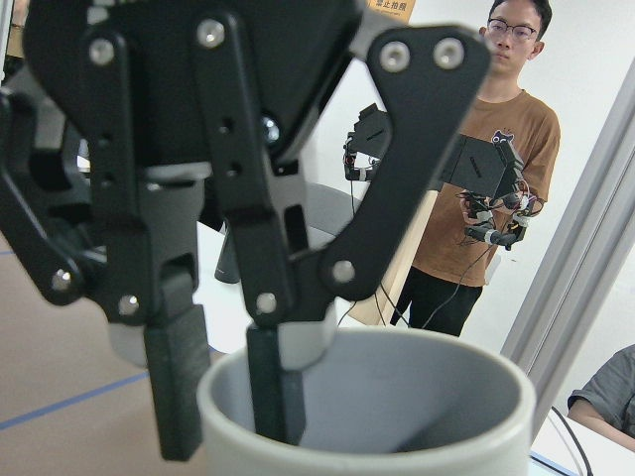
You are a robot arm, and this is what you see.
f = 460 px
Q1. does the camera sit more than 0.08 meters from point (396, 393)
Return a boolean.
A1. true

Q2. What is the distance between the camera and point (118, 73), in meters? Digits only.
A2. 0.112

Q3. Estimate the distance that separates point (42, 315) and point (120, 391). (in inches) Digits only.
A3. 7.8

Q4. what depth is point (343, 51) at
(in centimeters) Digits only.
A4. 10.9

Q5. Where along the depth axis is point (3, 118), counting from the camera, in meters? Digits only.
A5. 0.129

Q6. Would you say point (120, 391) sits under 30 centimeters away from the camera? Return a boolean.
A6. false

